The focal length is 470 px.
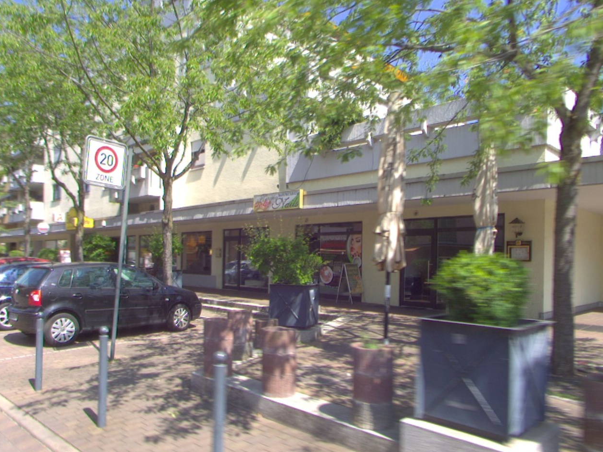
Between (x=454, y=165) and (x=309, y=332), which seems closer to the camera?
(x=309, y=332)

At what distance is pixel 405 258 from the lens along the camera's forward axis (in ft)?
19.9

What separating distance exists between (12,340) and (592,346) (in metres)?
10.2

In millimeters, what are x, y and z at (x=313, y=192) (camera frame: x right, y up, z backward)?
(302, 878, -13154)

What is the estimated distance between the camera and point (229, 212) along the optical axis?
52.0 ft

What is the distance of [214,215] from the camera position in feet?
54.1

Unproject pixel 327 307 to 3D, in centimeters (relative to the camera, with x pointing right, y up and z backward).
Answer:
(70, -213, -1277)

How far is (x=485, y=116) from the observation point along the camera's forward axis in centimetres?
374

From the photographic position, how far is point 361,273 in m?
14.5

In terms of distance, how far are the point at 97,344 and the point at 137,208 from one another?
1747 cm

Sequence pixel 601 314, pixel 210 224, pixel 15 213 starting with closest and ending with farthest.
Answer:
pixel 601 314
pixel 210 224
pixel 15 213

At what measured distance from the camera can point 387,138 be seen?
629cm

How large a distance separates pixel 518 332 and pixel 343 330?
530 centimetres

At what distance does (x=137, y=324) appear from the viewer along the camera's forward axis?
9.35 meters

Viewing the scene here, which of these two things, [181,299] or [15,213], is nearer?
[181,299]

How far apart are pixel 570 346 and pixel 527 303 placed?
317cm

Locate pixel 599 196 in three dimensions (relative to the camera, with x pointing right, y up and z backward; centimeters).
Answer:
(635, 58, -1042)

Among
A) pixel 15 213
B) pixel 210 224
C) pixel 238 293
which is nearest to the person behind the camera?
pixel 238 293

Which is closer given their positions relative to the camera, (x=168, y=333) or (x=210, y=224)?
(x=168, y=333)

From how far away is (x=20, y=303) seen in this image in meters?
8.39

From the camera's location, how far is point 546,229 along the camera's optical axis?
36.2 ft

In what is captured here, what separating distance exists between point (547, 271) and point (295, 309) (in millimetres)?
6643

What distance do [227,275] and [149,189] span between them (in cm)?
530
